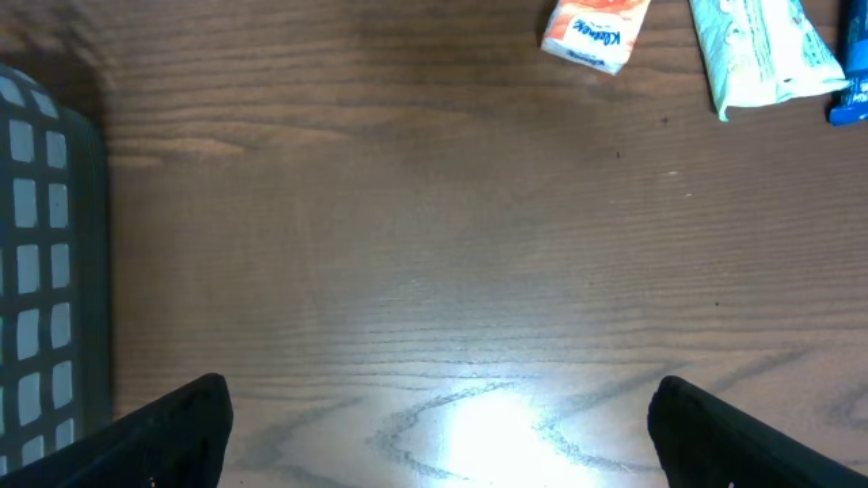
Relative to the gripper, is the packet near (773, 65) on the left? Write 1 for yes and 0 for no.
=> 0
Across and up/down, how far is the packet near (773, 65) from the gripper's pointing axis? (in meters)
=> It's 0.207 meters right and 0.054 meters up.
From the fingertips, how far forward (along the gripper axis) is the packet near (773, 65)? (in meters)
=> Around 0.220 meters forward.
